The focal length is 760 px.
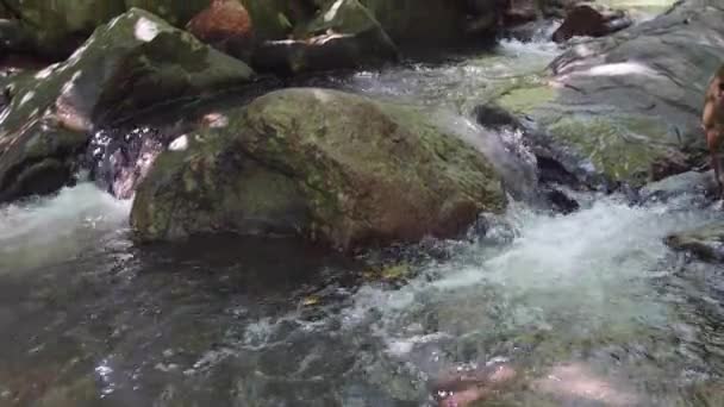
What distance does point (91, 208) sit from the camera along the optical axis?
22.0ft

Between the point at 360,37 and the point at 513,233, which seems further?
the point at 360,37

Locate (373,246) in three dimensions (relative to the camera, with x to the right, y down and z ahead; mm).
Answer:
(79, 302, 5262)

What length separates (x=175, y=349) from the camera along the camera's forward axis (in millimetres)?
4367

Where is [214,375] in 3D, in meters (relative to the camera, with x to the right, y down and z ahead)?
(-0.79, 0.93, 4.08)

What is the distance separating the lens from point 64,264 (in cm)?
561

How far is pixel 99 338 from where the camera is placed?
454 centimetres

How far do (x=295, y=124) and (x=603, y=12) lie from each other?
7395 mm

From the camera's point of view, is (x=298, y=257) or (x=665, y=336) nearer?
(x=665, y=336)

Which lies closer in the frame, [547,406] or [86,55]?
[547,406]

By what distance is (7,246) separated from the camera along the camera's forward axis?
6.03 m

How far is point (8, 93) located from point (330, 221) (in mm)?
5112

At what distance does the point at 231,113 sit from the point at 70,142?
6.24 ft

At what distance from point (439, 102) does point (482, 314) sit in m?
4.08

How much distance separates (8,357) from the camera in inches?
173

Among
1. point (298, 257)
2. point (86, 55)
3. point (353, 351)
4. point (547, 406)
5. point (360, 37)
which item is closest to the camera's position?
point (547, 406)

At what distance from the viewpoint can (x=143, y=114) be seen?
8055 millimetres

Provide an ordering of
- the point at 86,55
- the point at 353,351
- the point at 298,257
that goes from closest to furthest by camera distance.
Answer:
1. the point at 353,351
2. the point at 298,257
3. the point at 86,55

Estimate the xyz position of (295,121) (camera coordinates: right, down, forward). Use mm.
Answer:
(-478, -589, 5469)

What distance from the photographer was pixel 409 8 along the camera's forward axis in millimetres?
12062

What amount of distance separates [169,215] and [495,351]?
2.85m

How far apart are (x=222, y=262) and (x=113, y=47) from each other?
11.3 ft

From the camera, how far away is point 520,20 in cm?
1290
